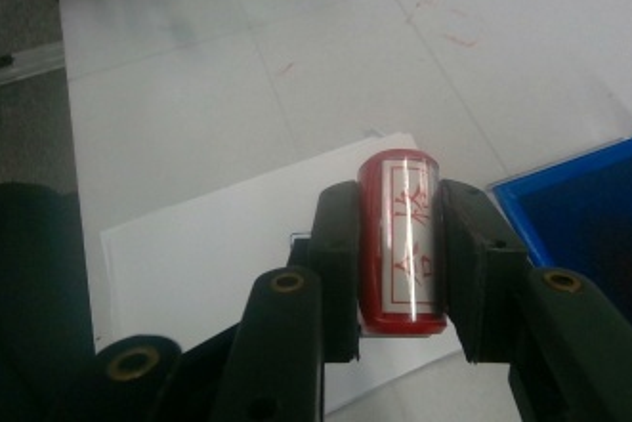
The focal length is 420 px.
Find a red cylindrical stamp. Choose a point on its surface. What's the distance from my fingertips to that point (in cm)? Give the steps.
Where the fingertips would meet: pixel (394, 216), depth: about 11.2 cm
Red cylindrical stamp: pixel (398, 178), depth: about 9.5 cm
Ahead = object depth - fingertip depth = 9.5 - 11.2 = -1.7 cm
Right of the fingertips: about -0.1 cm
Down from the fingertips: about -1.0 cm
Distance = sqrt(ahead^2 + right^2 + down^2) = sqrt((-1.7)^2 + (-0.1)^2 + (-1.0)^2) = 2.0 cm
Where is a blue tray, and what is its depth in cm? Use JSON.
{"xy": [611, 218], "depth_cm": 17.6}
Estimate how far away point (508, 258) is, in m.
0.073
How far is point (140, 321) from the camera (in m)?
0.172
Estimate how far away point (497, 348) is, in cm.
7.6
